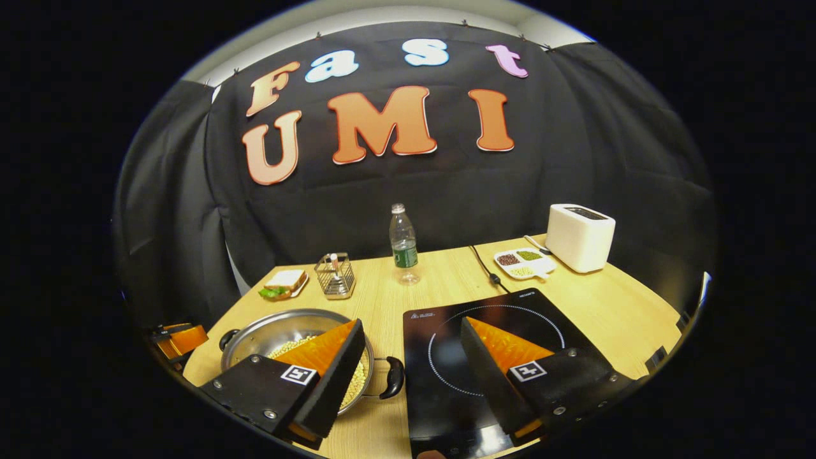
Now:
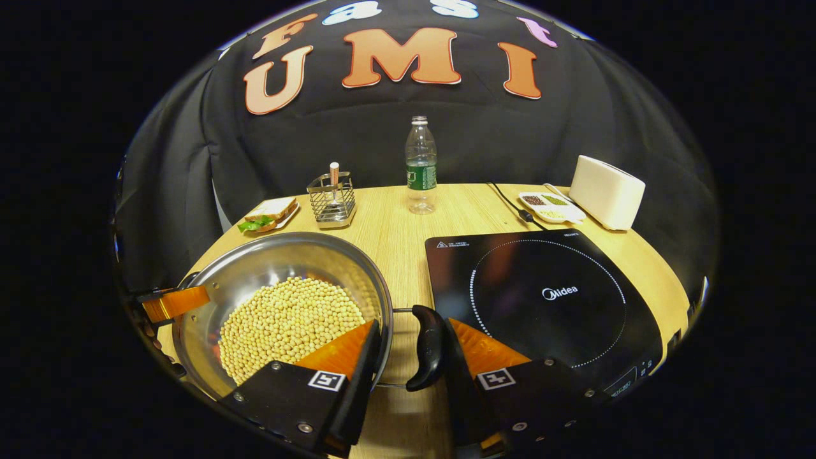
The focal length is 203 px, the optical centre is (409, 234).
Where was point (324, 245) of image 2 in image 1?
[331, 317]
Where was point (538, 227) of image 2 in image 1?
[503, 289]
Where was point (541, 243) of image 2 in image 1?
[497, 307]
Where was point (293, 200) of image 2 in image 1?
[303, 272]
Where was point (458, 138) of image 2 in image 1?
[439, 206]
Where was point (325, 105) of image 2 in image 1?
[321, 181]
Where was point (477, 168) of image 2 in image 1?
[460, 230]
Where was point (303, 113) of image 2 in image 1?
[303, 187]
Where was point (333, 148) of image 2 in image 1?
[332, 221]
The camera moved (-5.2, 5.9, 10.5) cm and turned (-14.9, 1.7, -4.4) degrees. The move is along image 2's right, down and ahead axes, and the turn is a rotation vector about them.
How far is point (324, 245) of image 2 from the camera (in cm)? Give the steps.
Same point in image 1: (331, 317)
Lens distortion: too large to triangulate
Estimated depth: about 23.2 cm
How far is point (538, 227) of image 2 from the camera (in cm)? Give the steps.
Same point in image 1: (503, 289)
Lens distortion: too large to triangulate
Estimated depth: about 37.0 cm
